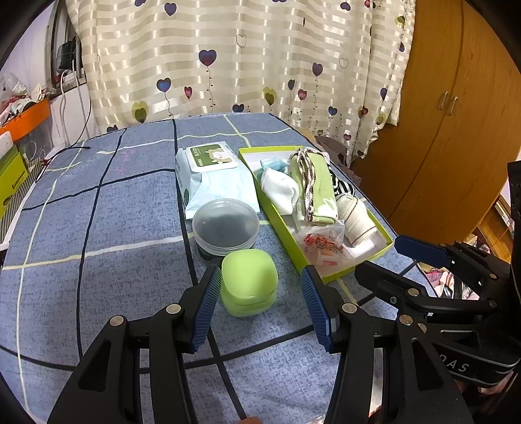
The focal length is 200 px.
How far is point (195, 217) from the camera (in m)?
0.203
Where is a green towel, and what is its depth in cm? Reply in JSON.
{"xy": [317, 188], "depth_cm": 25.7}
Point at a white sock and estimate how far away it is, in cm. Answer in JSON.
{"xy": [280, 189], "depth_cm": 25.6}
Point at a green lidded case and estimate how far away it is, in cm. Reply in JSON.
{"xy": [249, 282], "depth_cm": 16.2}
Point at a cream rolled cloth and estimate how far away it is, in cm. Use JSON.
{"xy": [357, 222], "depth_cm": 25.5}
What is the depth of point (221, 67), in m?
0.532
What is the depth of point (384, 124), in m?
0.797
